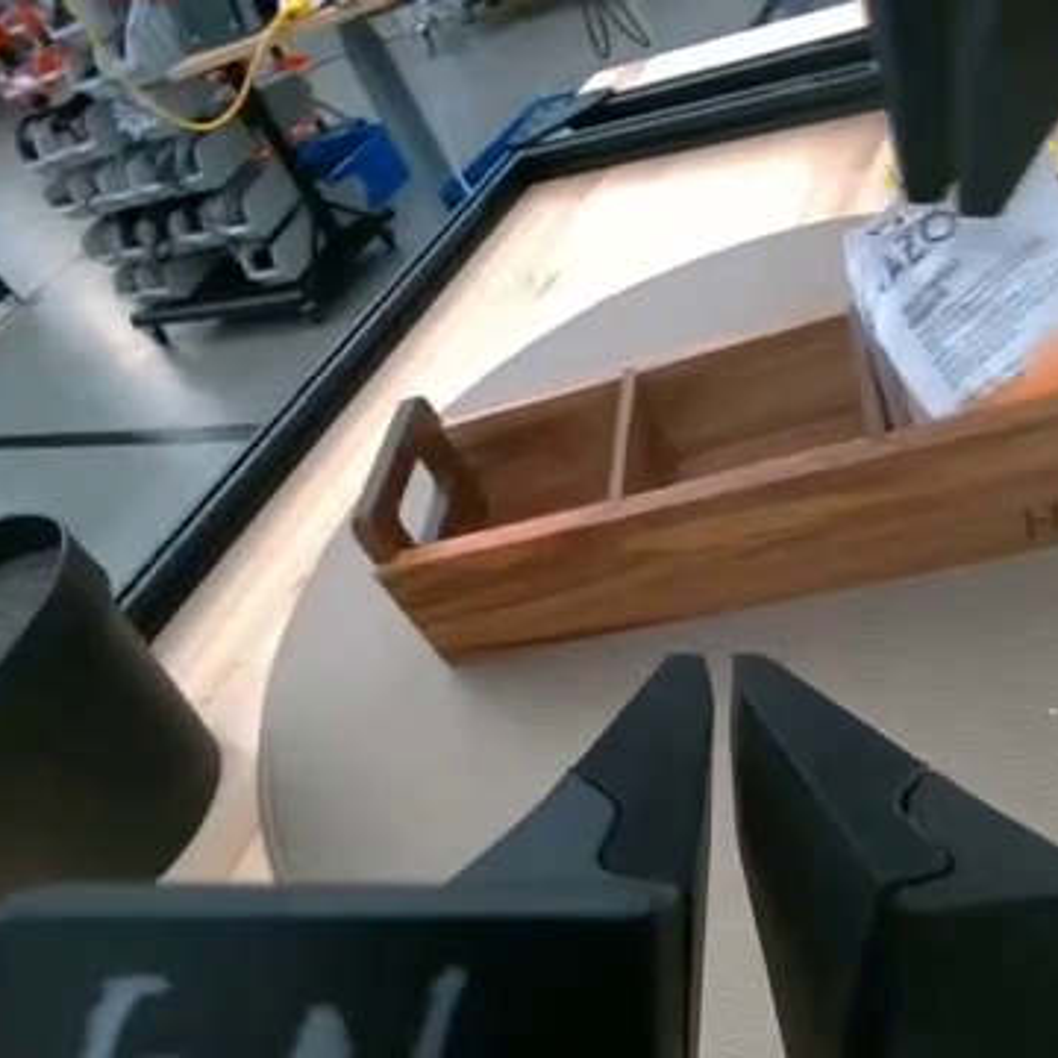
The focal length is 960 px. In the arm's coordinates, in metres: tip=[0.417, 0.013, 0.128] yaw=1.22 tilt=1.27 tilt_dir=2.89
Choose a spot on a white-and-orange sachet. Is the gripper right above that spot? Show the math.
White-and-orange sachet: pixel (977, 251)
Going straight down, the gripper lands: below the picture
Gap right in the picture ~ 0.071 m
Gap up in the picture ~ 0.166 m
Picture right, in the arm's axes = (cos(yaw), sin(yaw)) = (cos(1.22), sin(1.22)) = (0.344, 0.939)
Picture up, in the arm's axes = (-sin(yaw), cos(yaw)) = (-0.939, 0.344)
Move = gap right * picture right + gap up * picture up = 0.071 * (0.344, 0.939) + 0.166 * (-0.939, 0.344) = (-0.131, 0.124) m
New position = tip + move = (0.417, 0.013) + (-0.131, 0.124) = (0.286, 0.137) m
Distance to move = sqrt((-0.131)**2 + 0.124**2) = 0.180 m
Lined up (within 0.02 m)? 0.180 >= 0.02, so no
